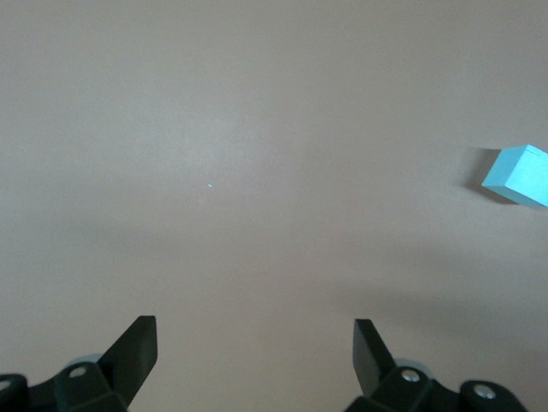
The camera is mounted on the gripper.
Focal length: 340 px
<question>Determine the distance from the spot at pixel (330, 247) to the light blue block at (520, 175).</question>
<answer>approx. 26.5 cm</answer>
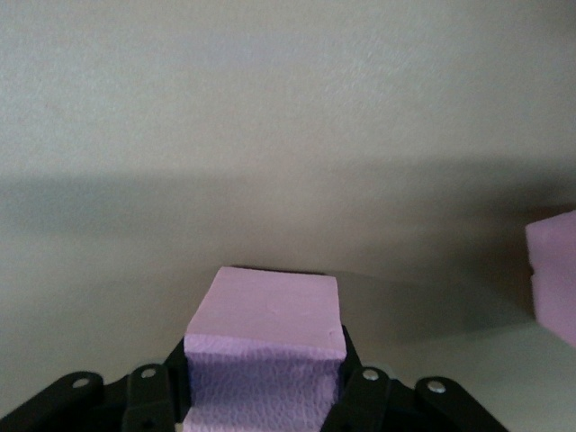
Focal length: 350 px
<question>Determine the distance from the pink block at (265, 338) to the spot at pixel (199, 244).</question>
<answer>approx. 7.4 cm</answer>
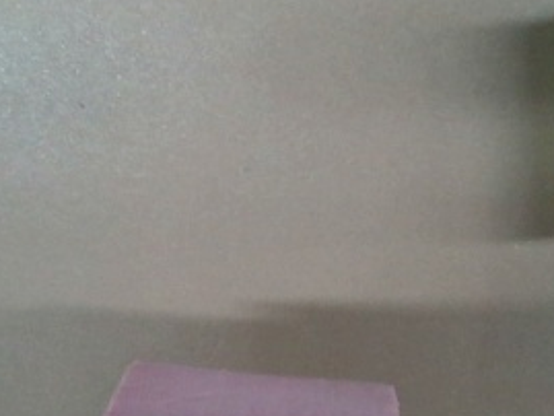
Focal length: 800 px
<question>Determine the distance from the spot at pixel (299, 398) to the spot at pixel (71, 229).</question>
<answer>approx. 10.1 cm</answer>
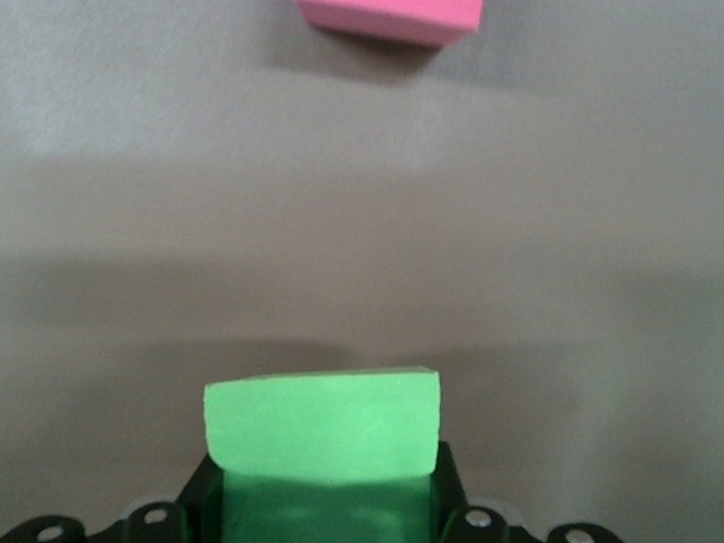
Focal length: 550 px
<question>Determine the distance from the spot at pixel (654, 294) to the green block at (321, 424).</question>
<answer>approx. 19.3 cm</answer>
